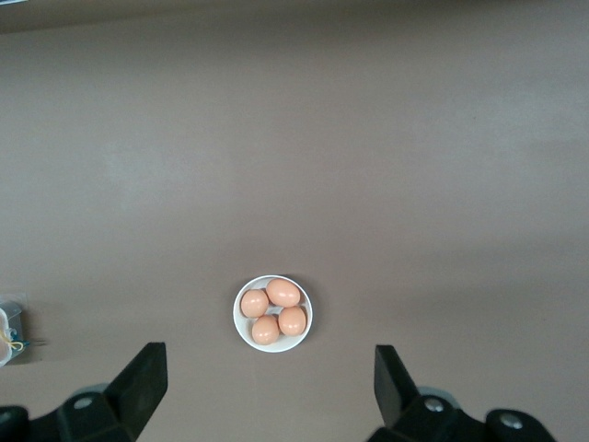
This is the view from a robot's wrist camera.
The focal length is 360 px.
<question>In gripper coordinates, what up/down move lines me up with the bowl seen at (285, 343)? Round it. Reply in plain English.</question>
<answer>The up/down move of the end effector in its own frame that lines it up with the bowl seen at (285, 343) is 6 in down.</answer>
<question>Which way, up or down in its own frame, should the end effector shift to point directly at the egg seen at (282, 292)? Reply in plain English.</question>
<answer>For pointing at the egg seen at (282, 292), the required vertical shift in the gripper's own frame is down.</answer>
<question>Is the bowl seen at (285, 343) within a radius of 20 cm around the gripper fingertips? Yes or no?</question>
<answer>No.</answer>
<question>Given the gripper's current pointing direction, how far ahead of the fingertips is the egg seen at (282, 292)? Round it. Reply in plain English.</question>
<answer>The remaining forward travel before the fingers are even with the egg seen at (282, 292) is 14 in.</answer>
